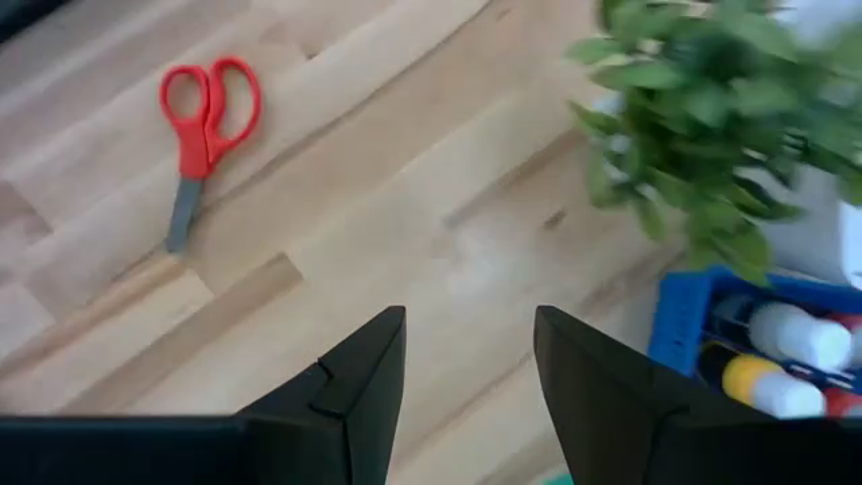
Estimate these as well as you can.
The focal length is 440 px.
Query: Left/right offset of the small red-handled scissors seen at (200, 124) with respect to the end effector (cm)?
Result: left: 15.4 centimeters
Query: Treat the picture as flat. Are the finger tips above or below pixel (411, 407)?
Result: above
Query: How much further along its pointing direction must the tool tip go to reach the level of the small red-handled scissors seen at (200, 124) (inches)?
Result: 6.9 inches
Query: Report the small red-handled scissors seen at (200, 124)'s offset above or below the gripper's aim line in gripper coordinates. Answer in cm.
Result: up: 3.5 centimeters
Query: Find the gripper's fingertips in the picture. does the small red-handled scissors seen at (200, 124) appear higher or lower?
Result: higher
